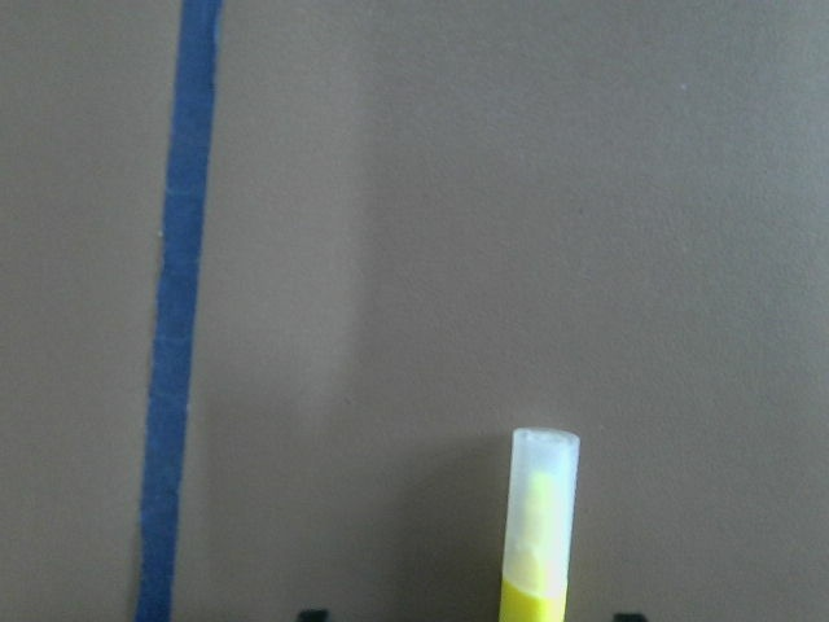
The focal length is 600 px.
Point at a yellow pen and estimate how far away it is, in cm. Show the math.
Location: (545, 454)
Edge pixels: (507, 523), (572, 529)
Size in pixels = √((572 − 507)² + (529 − 523)²) = 65 px
Actual size ≈ 1.6 cm
Depth = focal length × actual size ÷ size in pixels = 600 × 1.6 ÷ 65 = 14.8 cm
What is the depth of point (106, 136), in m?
0.145
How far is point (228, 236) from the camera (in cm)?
14.7
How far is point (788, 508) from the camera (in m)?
0.151
